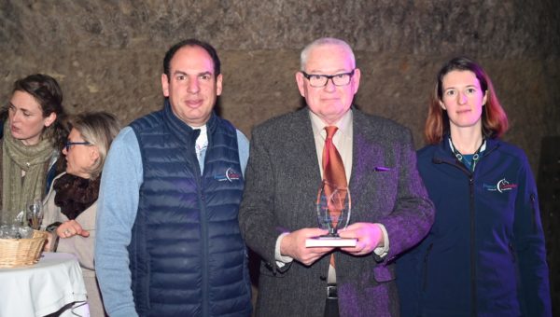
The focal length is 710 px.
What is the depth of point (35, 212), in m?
3.52
